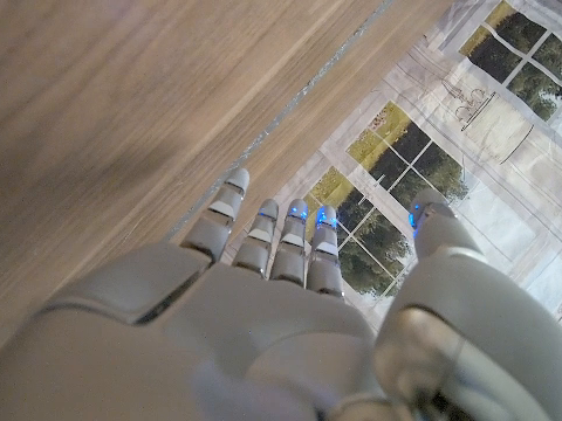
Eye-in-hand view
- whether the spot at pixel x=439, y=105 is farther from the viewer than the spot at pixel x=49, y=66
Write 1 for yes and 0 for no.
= 1
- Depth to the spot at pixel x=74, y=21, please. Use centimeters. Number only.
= 11.6
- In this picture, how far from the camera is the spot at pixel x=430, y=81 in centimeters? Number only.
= 56.3
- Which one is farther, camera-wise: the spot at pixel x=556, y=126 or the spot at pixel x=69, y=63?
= spot at pixel x=556, y=126
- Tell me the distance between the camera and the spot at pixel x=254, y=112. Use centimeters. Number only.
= 26.7
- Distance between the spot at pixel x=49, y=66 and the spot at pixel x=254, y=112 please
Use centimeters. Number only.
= 16.5
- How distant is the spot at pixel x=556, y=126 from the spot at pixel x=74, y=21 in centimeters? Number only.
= 78.8
